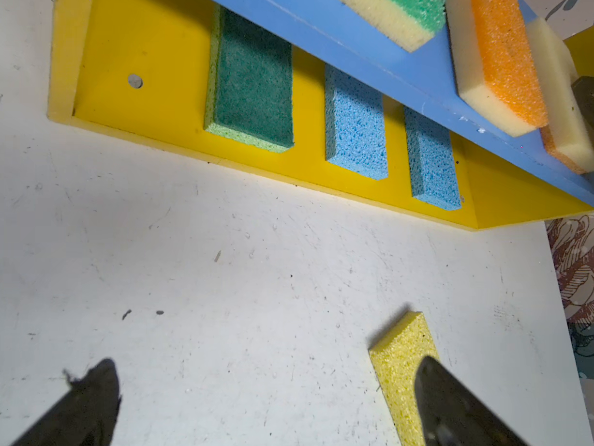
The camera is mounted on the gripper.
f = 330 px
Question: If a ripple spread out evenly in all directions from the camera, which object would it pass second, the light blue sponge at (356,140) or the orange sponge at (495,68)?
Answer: the light blue sponge

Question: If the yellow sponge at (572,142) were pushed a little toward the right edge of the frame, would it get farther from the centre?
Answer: yes

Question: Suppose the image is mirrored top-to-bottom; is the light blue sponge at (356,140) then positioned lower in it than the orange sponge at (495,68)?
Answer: no

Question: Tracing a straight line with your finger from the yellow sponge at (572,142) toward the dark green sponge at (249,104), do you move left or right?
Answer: left

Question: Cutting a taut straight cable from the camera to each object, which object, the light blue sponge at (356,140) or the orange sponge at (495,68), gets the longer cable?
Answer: the light blue sponge

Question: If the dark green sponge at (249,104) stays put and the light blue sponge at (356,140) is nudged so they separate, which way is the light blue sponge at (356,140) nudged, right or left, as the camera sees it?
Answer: right

